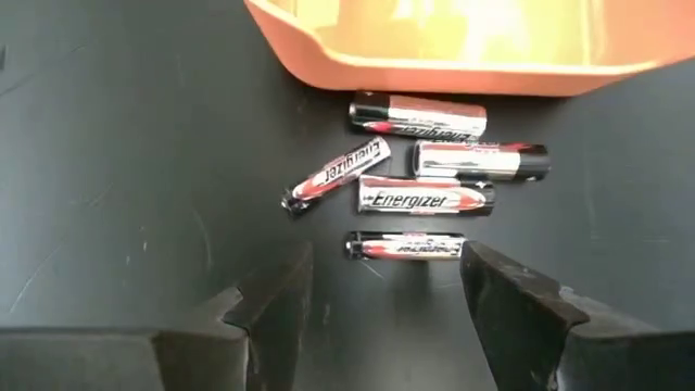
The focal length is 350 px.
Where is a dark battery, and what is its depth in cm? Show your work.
Location: (394, 114)
Opposite edges: (350, 109), (485, 126)
Span in the image = √((485 - 350)² + (126 - 109)²) = 136 px
True span ≈ 5.2 cm
Distance from the camera = focal length × true span / span in the image = 350 × 5.2 / 136 = 13.4 cm
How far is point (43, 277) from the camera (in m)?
0.131
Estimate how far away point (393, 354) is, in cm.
13.7
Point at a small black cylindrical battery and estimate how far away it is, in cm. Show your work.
Location: (408, 246)
Opposite edges: (405, 232), (405, 260)
Span in the image = 260 - 232 = 28 px
True span ≈ 1.0 cm
Distance from the camera = focal length × true span / span in the image = 350 × 1.0 / 28 = 12.5 cm
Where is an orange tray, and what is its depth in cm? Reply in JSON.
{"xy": [554, 48], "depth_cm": 14.9}
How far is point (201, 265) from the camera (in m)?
0.134
